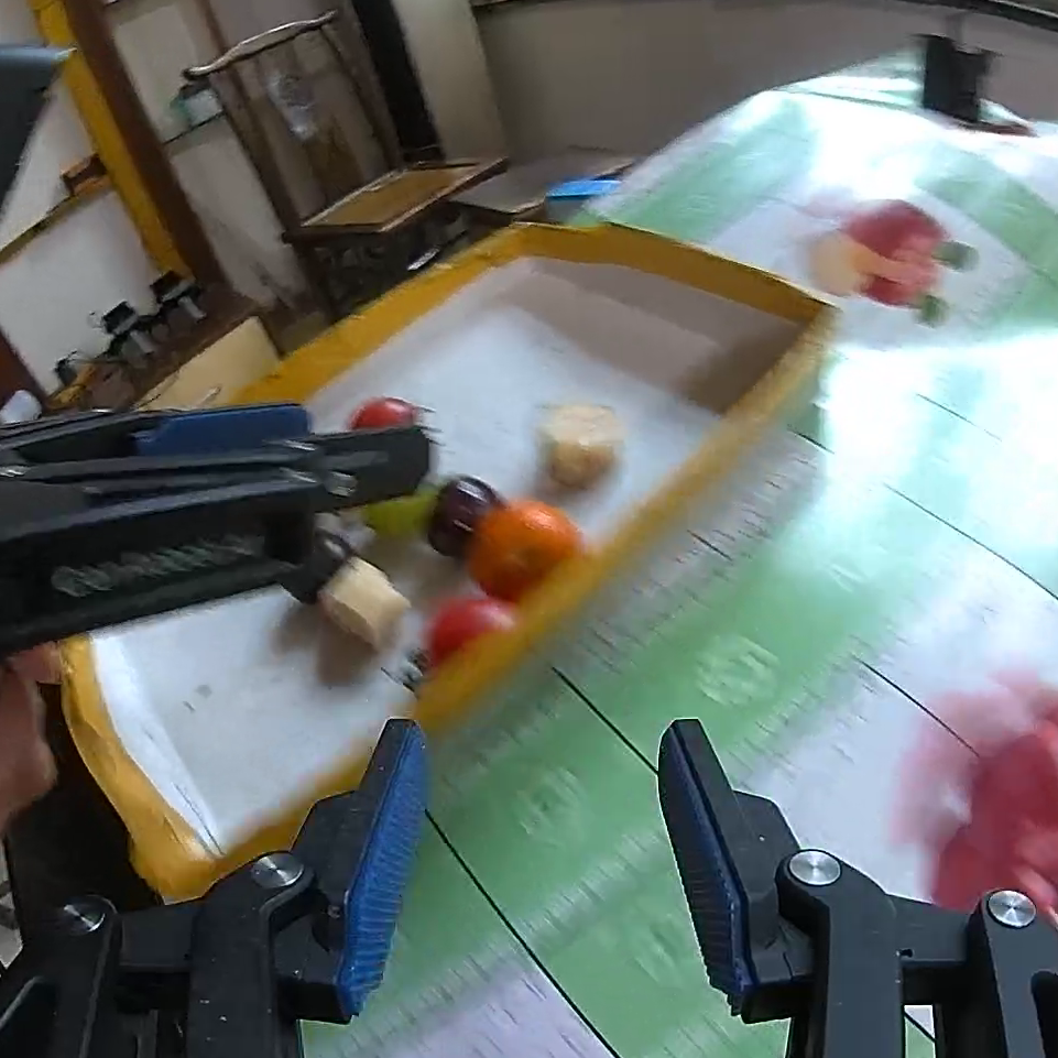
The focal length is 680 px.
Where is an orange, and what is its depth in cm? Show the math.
Pixel: (523, 544)
Edges: (473, 580), (560, 511)
Apparent size = √((560 − 473)² + (580 − 511)²) = 111 px
True size ≈ 3.4 cm
Distance = focal length × true size / apparent size = 680 × 3.4 / 111 = 20.8 cm
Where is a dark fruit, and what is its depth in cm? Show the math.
Pixel: (468, 499)
Edges: (433, 548), (481, 481)
Apparent size = √((481 − 433)² + (548 − 481)²) = 82 px
True size ≈ 2.8 cm
Distance = focal length × true size / apparent size = 680 × 2.8 / 82 = 23.2 cm
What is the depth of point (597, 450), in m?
0.243
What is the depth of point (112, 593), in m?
0.087
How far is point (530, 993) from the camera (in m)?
0.150
